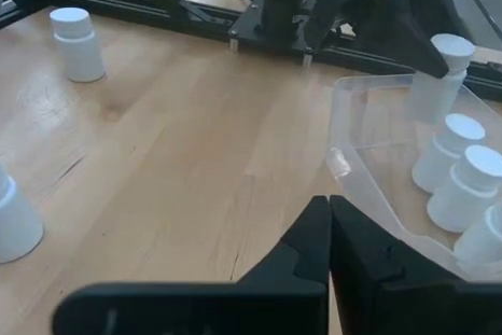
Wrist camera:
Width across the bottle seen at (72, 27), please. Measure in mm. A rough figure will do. Something like 38 mm.
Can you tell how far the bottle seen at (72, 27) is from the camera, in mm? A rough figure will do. Depth: 351 mm.
